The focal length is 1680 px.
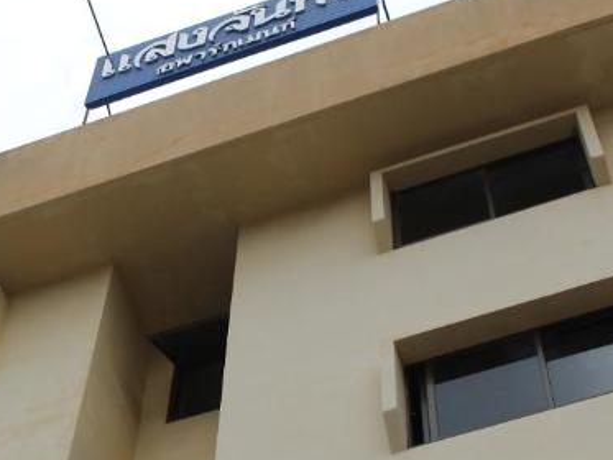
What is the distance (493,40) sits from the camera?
586 inches

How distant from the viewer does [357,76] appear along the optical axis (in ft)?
49.9

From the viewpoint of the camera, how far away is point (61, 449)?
13.1 metres

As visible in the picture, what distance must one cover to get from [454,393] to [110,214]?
458 cm

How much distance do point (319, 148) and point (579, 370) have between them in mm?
4127

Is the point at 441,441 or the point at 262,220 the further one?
the point at 262,220

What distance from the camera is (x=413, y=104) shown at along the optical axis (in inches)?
587

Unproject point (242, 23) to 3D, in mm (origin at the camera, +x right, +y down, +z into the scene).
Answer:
(-754, -2401, 19742)

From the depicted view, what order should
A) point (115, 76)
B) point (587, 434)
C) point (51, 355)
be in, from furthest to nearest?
point (115, 76) > point (51, 355) > point (587, 434)

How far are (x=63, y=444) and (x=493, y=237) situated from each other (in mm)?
3767

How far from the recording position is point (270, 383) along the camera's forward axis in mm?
12638

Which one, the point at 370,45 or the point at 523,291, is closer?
the point at 523,291

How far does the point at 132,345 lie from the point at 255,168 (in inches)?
82.5

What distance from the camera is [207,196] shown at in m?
15.4

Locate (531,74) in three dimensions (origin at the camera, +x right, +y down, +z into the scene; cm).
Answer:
(192, -133, 1479)

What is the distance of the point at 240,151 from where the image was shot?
49.6 feet

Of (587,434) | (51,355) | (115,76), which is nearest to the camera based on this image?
(587,434)

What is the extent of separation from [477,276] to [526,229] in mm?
661

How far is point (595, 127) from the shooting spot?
1458 cm

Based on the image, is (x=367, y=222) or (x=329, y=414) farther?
(x=367, y=222)

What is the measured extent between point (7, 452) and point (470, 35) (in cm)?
551

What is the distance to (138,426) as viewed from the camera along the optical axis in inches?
591

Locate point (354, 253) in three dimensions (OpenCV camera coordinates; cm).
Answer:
(40, 20, 1421)
